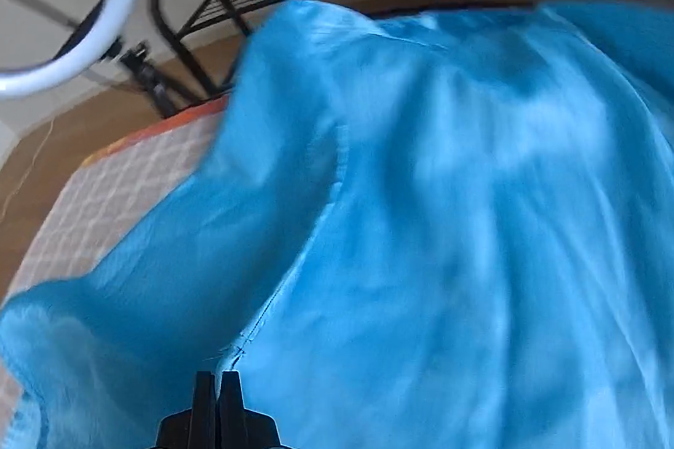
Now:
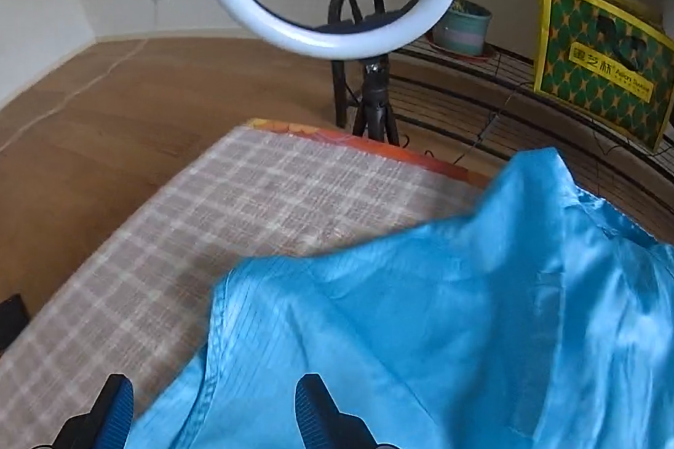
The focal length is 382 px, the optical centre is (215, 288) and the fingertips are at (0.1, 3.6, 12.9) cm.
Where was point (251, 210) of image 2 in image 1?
[66, 248]
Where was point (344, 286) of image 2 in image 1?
[111, 289]
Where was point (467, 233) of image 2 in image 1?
[221, 158]
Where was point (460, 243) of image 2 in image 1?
[223, 172]
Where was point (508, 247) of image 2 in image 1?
[274, 142]
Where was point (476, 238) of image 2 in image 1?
[233, 157]
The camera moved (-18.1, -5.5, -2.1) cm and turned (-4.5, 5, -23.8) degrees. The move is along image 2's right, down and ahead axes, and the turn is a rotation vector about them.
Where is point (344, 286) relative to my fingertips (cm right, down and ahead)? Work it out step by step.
In image 1: (111, 289)
Lens distortion: small
Corrected for the turn = (111, 289) rotated by (4.5, -5, 23.8) degrees = (89, 209)
Parallax in x = 89 - 344 = -255 px
Pixels from centre = 89 - 215 = -126 px
Depth = (focal length · move right - pixels from centre · move ahead) / parallax = (382 · (-18.1) - (-126) · (-2.1)) / (-255) = (-6914.2 - 264.6) / (-255) = -7178.8 / (-255) = 28.2 cm
Right of the camera ≈ 9.9 cm
Down from the camera ≈ -0.1 cm
Offset = (right, down, depth) - fingertips = (9.9, -0.1, 28.2) - (0.1, 3.6, 12.9) = (9.8, -3.7, 15.3) cm
Between the fingers? no
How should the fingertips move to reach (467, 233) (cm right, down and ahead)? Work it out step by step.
In image 1: (221, 158)
Lens distortion: too large to triangulate
Depth by eye ≈ 26.1 cm
Right of the camera ≈ 20.6 cm
Down from the camera ≈ -4.5 cm
Offset = (right, down, depth) - fingertips = (20.6, -4.5, 26.1) - (0.1, 3.6, 12.9) = (20.5, -8.1, 13.2) cm
Between the fingers? no
